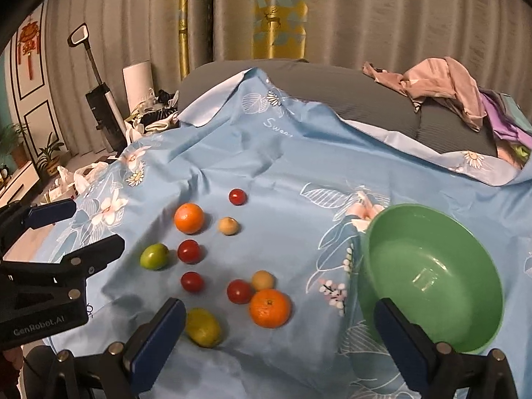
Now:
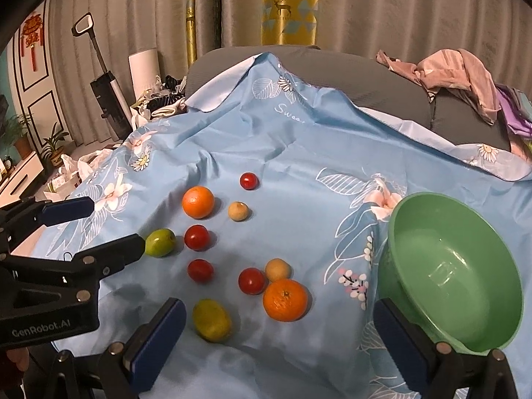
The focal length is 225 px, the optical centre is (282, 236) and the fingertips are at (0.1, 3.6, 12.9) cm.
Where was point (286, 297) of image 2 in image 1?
[269, 305]
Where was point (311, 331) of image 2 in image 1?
[294, 336]
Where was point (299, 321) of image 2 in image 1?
[282, 327]
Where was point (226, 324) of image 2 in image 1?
[215, 331]
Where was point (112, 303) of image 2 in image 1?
[111, 311]
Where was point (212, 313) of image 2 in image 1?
[203, 320]
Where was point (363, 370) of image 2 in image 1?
[343, 373]
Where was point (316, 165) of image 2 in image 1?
[301, 180]
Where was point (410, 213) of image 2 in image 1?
[389, 224]
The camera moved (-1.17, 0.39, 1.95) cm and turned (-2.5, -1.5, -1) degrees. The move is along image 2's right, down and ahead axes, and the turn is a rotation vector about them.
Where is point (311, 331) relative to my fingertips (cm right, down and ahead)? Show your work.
Same point in image 1: (294, 336)
Lens distortion: too large to triangulate
Estimated depth ≈ 19.7 cm
Right of the camera ≈ 2.7 cm
Down from the camera ≈ 8.8 cm
From the fingertips = (right, down, depth) − fingertips = (2.7, 8.8, 19.7) − (0.1, 3.6, 12.9) = (2.6, 5.2, 6.8) cm
Between the fingers? no
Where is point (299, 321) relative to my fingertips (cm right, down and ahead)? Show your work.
Same point in image 1: (282, 327)
Lens distortion: too large to triangulate
Estimated depth ≈ 20.9 cm
Right of the camera ≈ 1.7 cm
Down from the camera ≈ 8.3 cm
From the fingertips = (right, down, depth) − fingertips = (1.7, 8.3, 20.9) − (0.1, 3.6, 12.9) = (1.6, 4.7, 8.0) cm
Between the fingers? no
